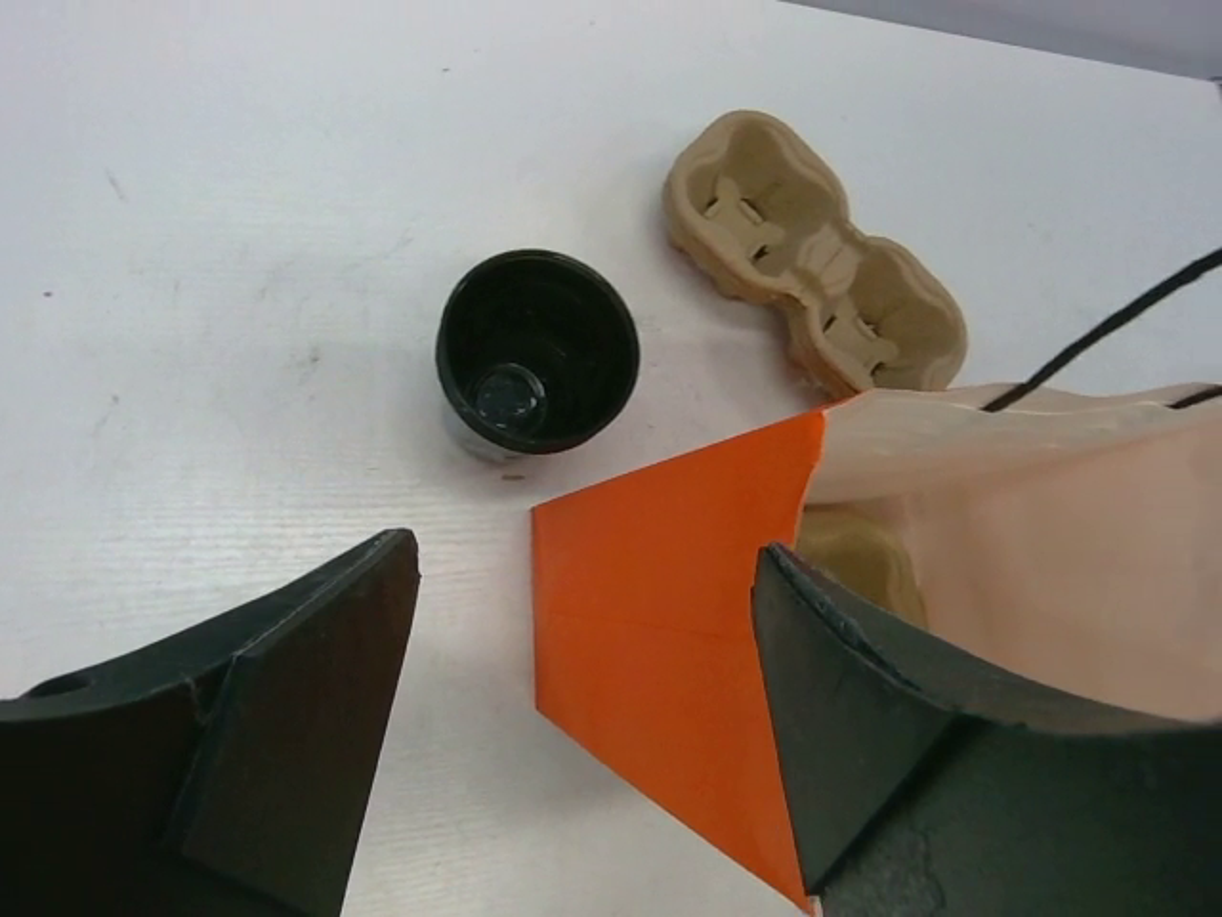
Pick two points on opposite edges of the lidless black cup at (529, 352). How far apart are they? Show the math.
Physical span ≈ 9.0 cm
Endpoints: (437, 368), (636, 335)
Span in pixels = √((636 - 437)² + (368 - 335)²) = 202 px
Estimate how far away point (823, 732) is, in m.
0.099
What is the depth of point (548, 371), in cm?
41.0
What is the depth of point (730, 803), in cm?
20.3
